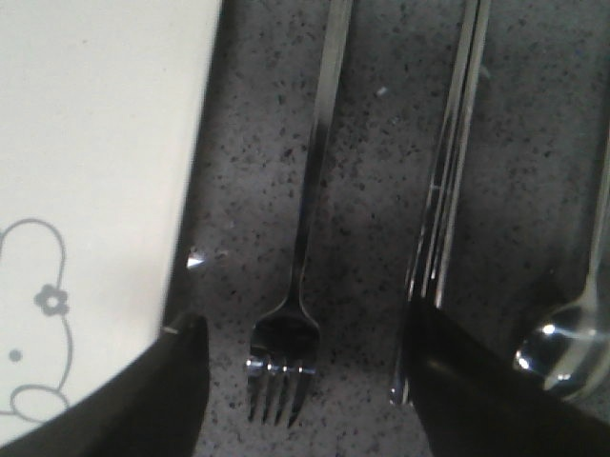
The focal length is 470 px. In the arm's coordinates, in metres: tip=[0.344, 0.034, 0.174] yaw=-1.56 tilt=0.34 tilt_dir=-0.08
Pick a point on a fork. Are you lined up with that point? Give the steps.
Fork: at (284, 343)
Where the gripper would land: (307, 301)
Offset right in the picture ≈ -0.008 m
Offset up in the picture ≈ -0.015 m
Picture right, in the arm's axes = (cos(yaw), sin(yaw)) = (cos(-1.56), sin(-1.56)) = (0.011, -1.000)
Picture up, in the arm's axes = (-sin(yaw), cos(yaw)) = (1.000, 0.011)
Move = offset right × picture right + offset up × picture up = -0.008 × (0.011, -1.000) + (-0.015) × (1.000, 0.011) = (-0.015, 0.008) m
Target = tip + move = (0.344, 0.034) + (-0.015, 0.008) = (0.329, 0.042) m
Length of the move = √((-0.015)² + 0.008²) = 0.017 m
Lined up (within 0.02 m)? 0.017 < 0.02, so yes
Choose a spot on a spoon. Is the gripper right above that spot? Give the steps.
Spoon: at (564, 354)
Where the gripper would land: (307, 301)
Offset right in the picture ≈ 0.097 m
Offset up in the picture ≈ -0.023 m
Picture right, in the arm's axes = (cos(yaw), sin(yaw)) = (cos(-1.56), sin(-1.56)) = (0.011, -1.000)
Picture up, in the arm's axes = (-sin(yaw), cos(yaw)) = (1.000, 0.011)
Move = offset right × picture right + offset up × picture up = 0.097 × (0.011, -1.000) + (-0.023) × (1.000, 0.011) = (-0.022, -0.097) m
Target = tip + move = (0.344, 0.034) + (-0.022, -0.097) = (0.322, -0.063) m
Length of the move = √((-0.022)² + (-0.097)²) = 0.099 m
Lined up (within 0.02 m)? 0.099 ≥ 0.02, so no
